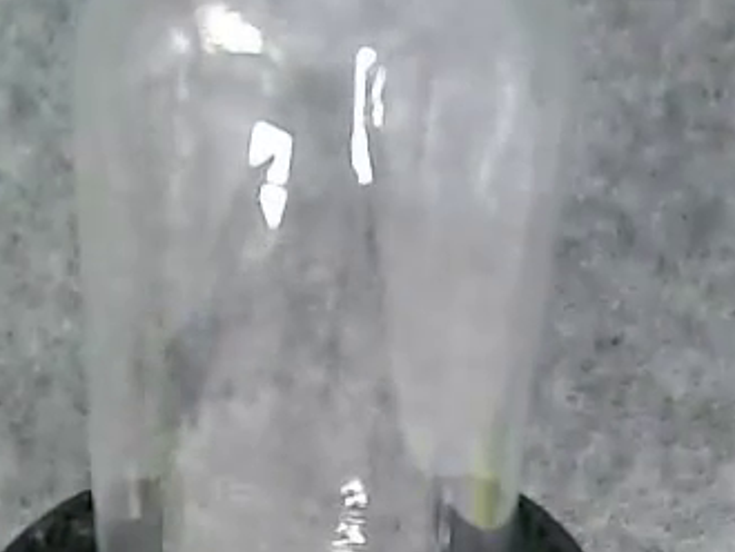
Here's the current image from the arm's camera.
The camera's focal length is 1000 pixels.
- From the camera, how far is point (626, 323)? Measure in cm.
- 15.7cm.
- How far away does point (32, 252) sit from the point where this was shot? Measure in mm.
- 141mm.
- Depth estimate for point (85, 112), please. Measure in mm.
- 131mm.
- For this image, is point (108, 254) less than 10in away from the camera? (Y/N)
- Y.
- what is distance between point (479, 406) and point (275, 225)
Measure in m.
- 0.041m.
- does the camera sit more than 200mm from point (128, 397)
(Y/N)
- N.
